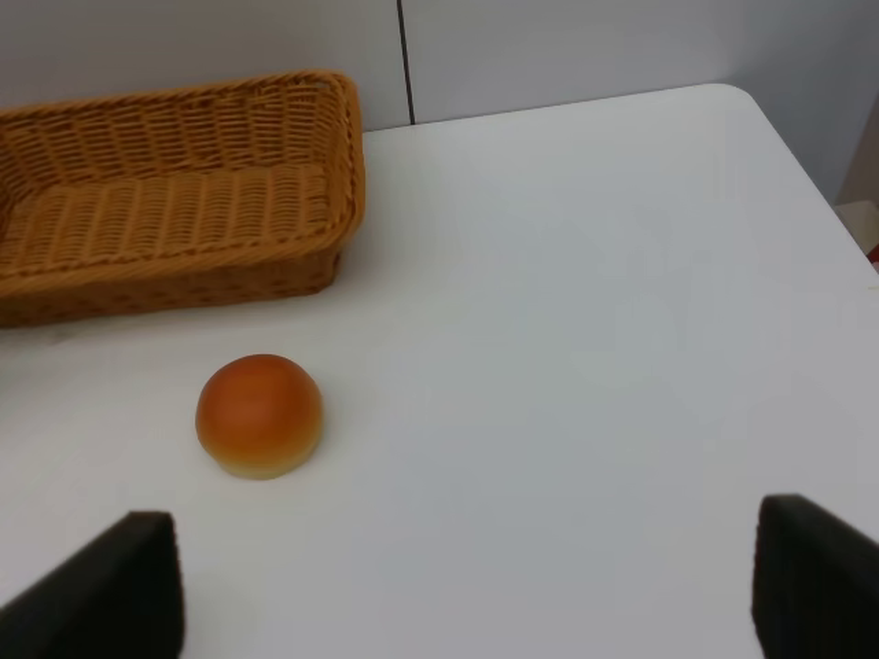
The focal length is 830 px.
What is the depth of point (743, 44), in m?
0.642
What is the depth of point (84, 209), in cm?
61.2
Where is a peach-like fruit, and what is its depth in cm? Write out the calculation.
Location: (261, 415)
Endpoints: (197, 416), (323, 416)
Apparent span = 323 − 197 = 126 px
Physical span ≈ 6.5 cm
Distance from the camera = focal length × physical span / apparent span = 830 × 6.5 / 126 = 42.8 cm
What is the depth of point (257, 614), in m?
0.397
